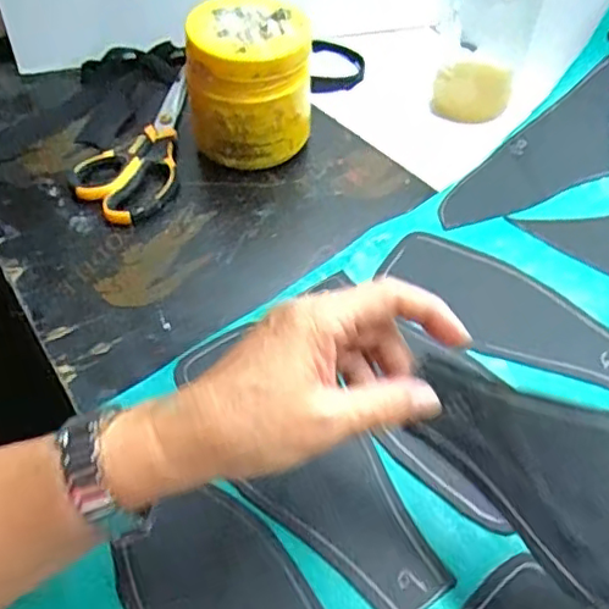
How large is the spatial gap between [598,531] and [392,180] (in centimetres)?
32.0

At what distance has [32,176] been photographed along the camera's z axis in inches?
23.04

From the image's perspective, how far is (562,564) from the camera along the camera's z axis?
30.6cm

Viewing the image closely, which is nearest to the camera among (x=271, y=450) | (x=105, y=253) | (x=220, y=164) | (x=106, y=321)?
(x=271, y=450)

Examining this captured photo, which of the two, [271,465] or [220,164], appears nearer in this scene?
[271,465]

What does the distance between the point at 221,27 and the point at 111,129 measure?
0.556 ft

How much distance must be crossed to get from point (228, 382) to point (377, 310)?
7.4 centimetres

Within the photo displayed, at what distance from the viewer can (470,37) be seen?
0.58m

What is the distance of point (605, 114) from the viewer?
1.780ft

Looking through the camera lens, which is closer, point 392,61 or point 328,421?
point 328,421

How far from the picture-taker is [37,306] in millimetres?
492

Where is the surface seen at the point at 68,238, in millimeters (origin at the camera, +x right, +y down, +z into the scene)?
(-179, -50, 531)

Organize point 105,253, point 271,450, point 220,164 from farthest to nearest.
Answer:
point 220,164
point 105,253
point 271,450

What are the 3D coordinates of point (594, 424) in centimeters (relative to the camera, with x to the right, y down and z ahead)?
(12.9, 5.3, 31.1)

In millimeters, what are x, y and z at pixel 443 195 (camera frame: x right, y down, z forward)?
(107, -83, 537)

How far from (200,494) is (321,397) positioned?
114 millimetres

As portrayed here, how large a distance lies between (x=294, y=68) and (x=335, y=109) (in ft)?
0.43

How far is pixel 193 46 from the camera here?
0.48 metres

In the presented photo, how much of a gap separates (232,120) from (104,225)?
0.414ft

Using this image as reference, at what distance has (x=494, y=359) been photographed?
1.459 ft

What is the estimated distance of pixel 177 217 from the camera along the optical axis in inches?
21.08

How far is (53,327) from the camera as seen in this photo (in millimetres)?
474
